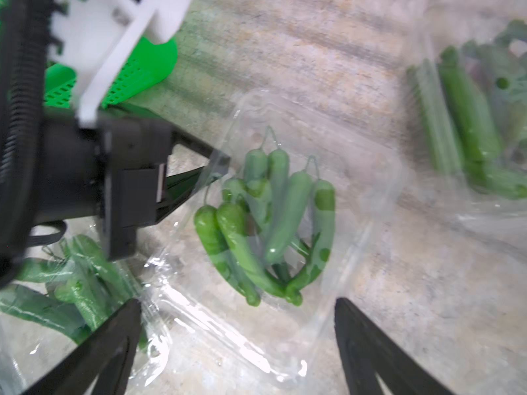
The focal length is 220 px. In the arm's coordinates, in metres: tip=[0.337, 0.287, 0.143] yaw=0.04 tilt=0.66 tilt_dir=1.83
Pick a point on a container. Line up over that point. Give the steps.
Container: pixel (271, 333)
Going straight down, the gripper lands at: (254, 280)
Gap right in the picture ≈ 0.010 m
Gap up in the picture ≈ -0.057 m
Picture right, in the arm's axes = (cos(yaw), sin(yaw)) = (cos(0.04), sin(0.04)) = (0.999, 0.040)
Picture up, in the arm's axes = (-sin(yaw), cos(yaw)) = (-0.040, 0.999)
Move = gap right × picture right + gap up × picture up = 0.010 × (0.999, 0.040) + (-0.057) × (-0.040, 0.999) = (0.012, -0.057) m
New position = tip + move = (0.337, 0.287) + (0.012, -0.057) = (0.349, 0.230) m
Distance to move = √(0.012² + (-0.057)²) = 0.058 m
Lined up before the move (within 0.02 m)? 0.058 ≥ 0.02, so no
